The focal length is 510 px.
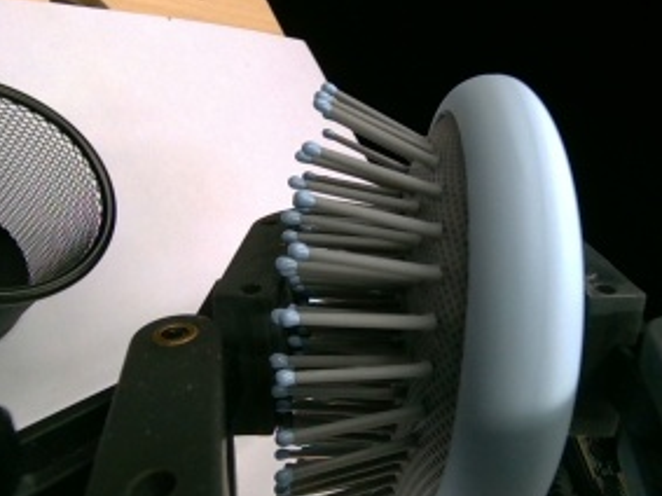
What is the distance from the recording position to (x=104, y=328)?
0.987 feet

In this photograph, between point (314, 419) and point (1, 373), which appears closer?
point (314, 419)

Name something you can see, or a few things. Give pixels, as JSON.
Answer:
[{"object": "grey bristles", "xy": [359, 263]}]

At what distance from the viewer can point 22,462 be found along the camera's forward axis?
2.63 inches

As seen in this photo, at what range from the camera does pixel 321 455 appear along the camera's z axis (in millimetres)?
85

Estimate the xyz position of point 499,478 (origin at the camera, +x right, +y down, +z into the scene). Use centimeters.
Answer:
(2.3, 3.2, 6.9)

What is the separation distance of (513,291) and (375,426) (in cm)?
3.3

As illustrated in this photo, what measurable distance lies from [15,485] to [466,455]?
0.058m

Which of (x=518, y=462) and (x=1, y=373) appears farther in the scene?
(x=1, y=373)

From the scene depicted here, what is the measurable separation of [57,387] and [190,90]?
254 millimetres

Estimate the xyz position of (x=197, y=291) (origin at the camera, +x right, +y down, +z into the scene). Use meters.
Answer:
(-0.090, 0.030, 0.355)

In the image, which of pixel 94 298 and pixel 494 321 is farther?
pixel 94 298

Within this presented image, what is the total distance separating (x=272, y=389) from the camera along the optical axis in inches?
3.32

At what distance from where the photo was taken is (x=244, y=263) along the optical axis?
94 mm

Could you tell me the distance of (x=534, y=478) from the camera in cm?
6.8

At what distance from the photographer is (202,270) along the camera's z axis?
1.198ft

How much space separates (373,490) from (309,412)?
17mm

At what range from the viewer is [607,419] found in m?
0.082
